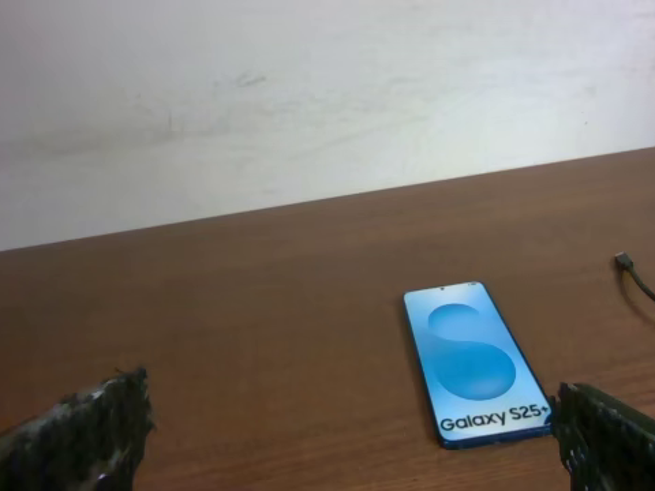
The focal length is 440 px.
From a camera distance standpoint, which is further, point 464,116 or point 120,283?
point 464,116

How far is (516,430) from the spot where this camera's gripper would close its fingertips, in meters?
0.22

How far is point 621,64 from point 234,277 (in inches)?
22.77

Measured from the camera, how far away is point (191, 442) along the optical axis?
1.020ft

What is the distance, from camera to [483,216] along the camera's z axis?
0.52m

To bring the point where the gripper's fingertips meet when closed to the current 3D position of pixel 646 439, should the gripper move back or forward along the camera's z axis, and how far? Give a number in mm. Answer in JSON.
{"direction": "back", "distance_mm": 28}

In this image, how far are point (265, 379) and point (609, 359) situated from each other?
25.8 cm

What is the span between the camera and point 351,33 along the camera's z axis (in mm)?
542

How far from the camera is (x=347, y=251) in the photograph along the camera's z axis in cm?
50.4

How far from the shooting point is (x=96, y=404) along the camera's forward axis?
0.09 metres

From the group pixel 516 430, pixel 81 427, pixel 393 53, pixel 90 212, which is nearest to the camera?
pixel 81 427

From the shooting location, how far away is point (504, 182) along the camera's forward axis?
599 millimetres

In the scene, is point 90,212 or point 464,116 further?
point 90,212

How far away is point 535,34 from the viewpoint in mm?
548

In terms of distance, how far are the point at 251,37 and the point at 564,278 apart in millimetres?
443

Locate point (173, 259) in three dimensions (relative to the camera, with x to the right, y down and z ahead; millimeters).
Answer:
(-186, 17, 555)

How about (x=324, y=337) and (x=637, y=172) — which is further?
(x=637, y=172)

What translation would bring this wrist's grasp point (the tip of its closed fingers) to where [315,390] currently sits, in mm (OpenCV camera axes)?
(-14, 75, 238)

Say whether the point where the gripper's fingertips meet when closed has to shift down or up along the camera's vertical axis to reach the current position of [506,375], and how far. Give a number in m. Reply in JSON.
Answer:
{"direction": "down", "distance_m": 0.057}

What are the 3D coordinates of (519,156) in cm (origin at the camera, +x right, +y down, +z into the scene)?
(27.9, -13.0, 62.5)

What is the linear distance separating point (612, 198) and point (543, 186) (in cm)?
8.4

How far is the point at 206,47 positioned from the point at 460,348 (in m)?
0.45

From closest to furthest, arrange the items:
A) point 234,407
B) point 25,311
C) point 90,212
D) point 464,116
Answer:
point 234,407, point 25,311, point 464,116, point 90,212

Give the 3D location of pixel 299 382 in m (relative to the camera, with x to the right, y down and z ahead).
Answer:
(-0.021, 0.105, 0.343)

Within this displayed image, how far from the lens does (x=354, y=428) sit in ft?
0.97

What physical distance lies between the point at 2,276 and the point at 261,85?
40.9 centimetres

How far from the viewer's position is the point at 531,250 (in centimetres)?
44.5
